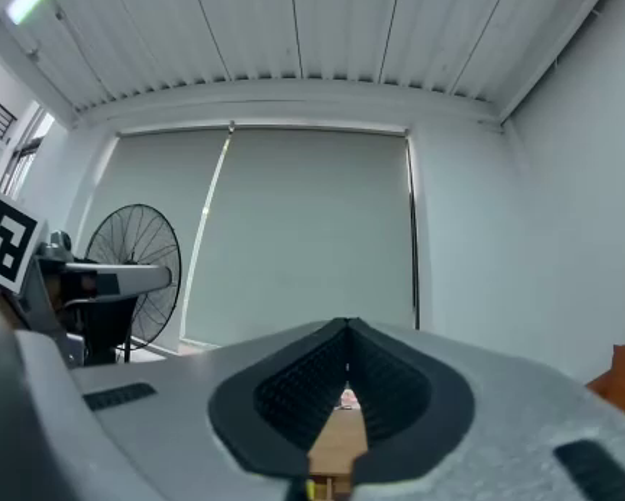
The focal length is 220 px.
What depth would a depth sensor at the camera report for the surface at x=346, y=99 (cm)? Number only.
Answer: 161
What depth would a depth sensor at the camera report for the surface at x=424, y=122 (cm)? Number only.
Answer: 158
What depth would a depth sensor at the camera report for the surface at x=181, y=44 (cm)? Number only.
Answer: 132
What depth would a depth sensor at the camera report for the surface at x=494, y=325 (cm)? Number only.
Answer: 123
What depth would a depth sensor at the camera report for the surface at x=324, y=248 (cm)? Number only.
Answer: 167
